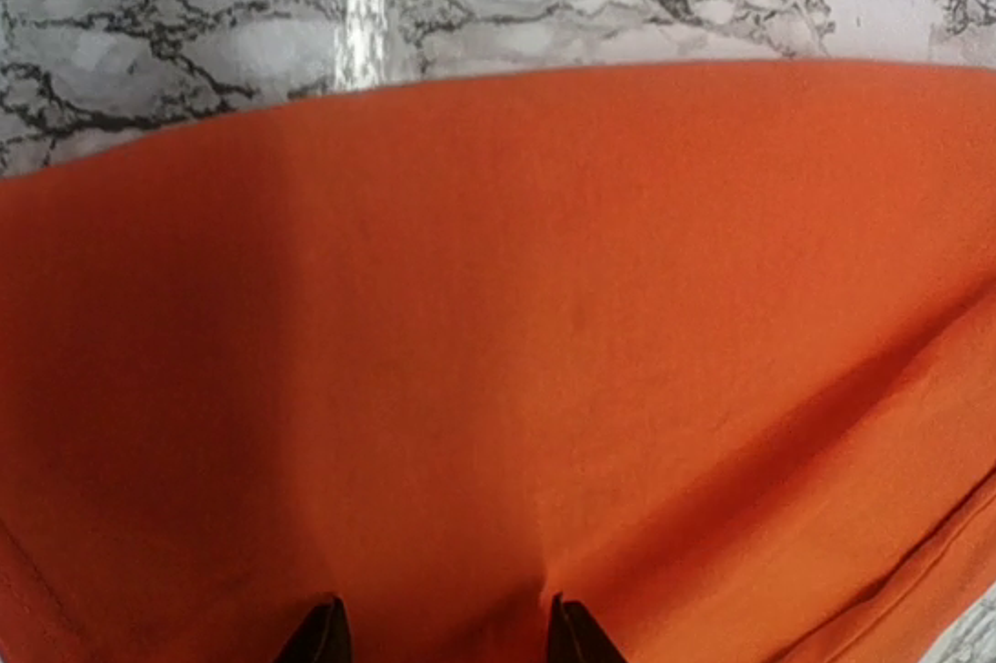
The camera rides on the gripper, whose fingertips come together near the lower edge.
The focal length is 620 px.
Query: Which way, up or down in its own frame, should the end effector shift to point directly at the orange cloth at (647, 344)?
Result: Up.
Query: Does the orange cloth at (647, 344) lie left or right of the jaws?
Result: right
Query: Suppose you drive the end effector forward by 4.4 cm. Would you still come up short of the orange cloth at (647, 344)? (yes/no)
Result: No.
